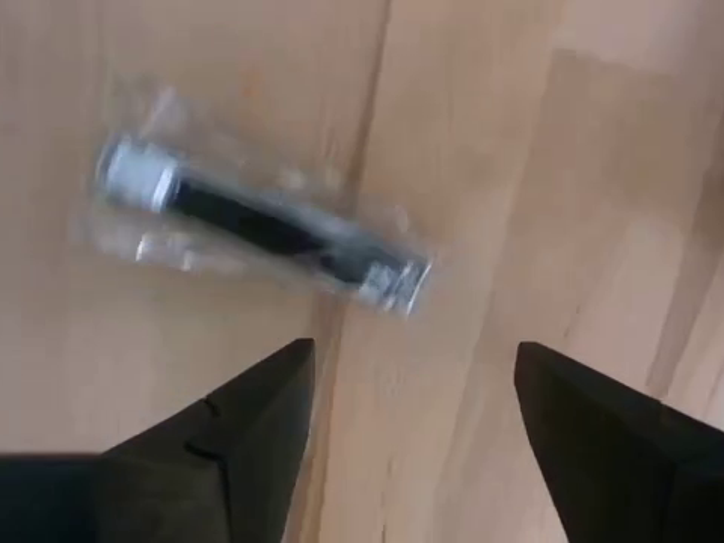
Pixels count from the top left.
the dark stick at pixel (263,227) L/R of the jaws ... left
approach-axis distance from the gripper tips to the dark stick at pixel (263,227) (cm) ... 1.2
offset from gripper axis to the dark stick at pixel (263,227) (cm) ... left: 3.7, then up: 2.7
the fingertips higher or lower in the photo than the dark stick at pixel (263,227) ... lower
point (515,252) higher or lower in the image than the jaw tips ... higher
